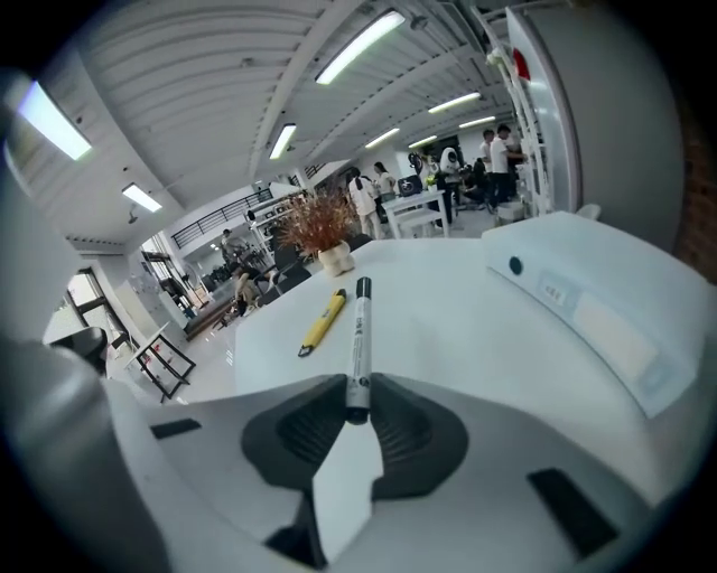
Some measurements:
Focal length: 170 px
the dried plant at (318, 229) camera depth (centimetres):
41.6
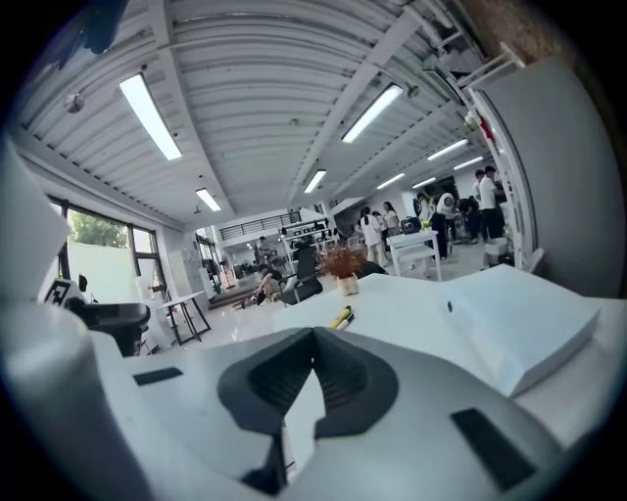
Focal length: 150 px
the marker at (340, 318) camera depth (centimetres):
45.5
